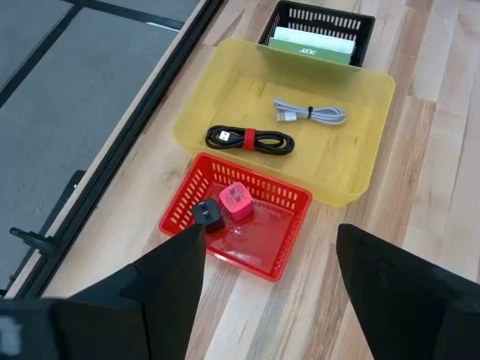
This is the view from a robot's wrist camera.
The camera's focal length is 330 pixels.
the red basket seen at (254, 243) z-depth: 41.7 cm
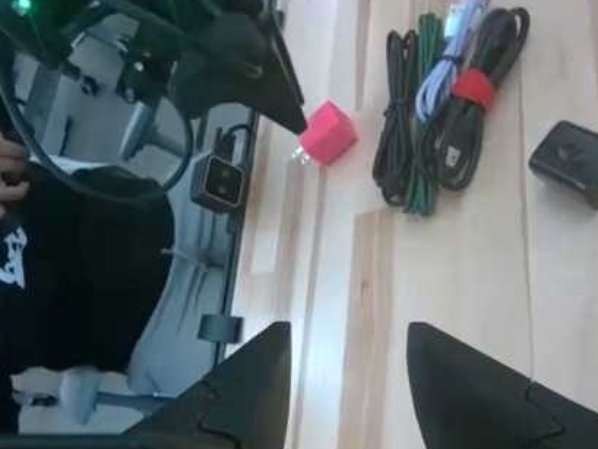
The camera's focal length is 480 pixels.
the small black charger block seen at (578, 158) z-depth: 25.1 cm
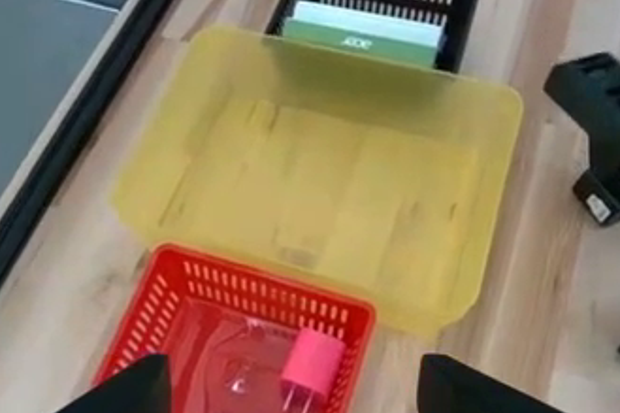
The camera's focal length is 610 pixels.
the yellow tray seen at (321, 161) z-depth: 50.4 cm
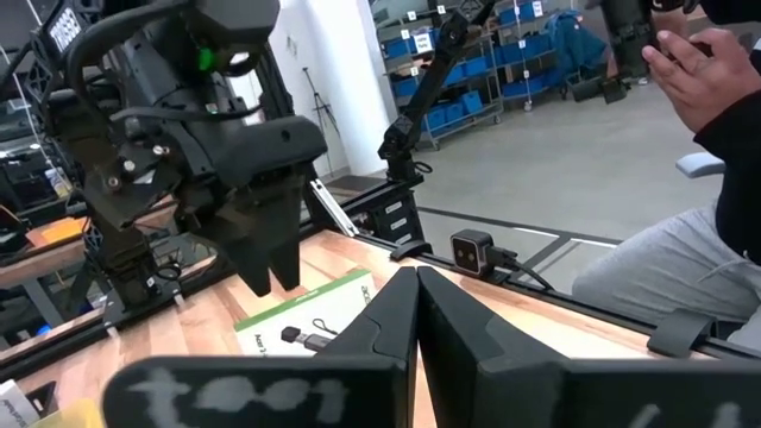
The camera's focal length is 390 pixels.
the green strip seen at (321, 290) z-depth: 32.6 cm
